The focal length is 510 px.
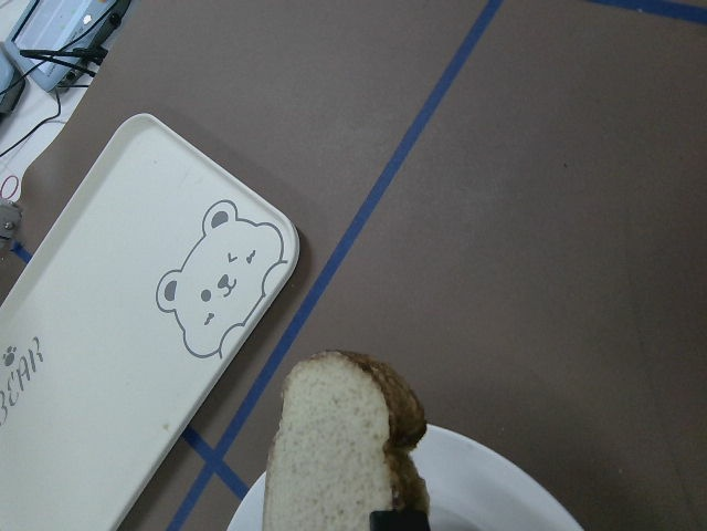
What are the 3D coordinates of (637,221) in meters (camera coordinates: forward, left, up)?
(0.274, -0.153, 0.023)

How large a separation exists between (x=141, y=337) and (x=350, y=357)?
30.9cm

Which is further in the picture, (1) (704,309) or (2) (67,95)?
(2) (67,95)

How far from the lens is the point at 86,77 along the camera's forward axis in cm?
74.7

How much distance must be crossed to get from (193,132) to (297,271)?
186mm

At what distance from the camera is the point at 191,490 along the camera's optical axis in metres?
0.356

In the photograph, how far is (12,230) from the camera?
21.42 inches

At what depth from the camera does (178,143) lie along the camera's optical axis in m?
0.460

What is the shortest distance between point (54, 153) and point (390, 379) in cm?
54.6

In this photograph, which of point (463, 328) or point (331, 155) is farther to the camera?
point (331, 155)

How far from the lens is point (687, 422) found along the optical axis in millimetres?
240

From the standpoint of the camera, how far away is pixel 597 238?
0.281 m

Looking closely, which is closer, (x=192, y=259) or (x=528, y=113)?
(x=528, y=113)

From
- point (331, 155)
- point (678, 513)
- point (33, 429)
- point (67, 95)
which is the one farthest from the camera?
point (67, 95)

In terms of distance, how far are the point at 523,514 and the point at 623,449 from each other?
2.41 inches

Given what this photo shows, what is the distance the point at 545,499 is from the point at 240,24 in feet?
1.467

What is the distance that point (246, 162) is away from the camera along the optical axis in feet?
1.371

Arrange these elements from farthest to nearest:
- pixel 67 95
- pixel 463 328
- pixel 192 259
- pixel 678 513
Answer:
pixel 67 95 > pixel 192 259 > pixel 463 328 > pixel 678 513

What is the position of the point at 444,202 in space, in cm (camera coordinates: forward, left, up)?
(32.8, -5.9, 3.9)

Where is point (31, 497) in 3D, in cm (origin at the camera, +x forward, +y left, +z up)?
(42.5, 27.0, -19.6)

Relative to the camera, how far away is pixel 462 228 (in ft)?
1.043

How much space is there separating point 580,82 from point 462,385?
19.6cm

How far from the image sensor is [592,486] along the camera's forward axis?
25.0 centimetres
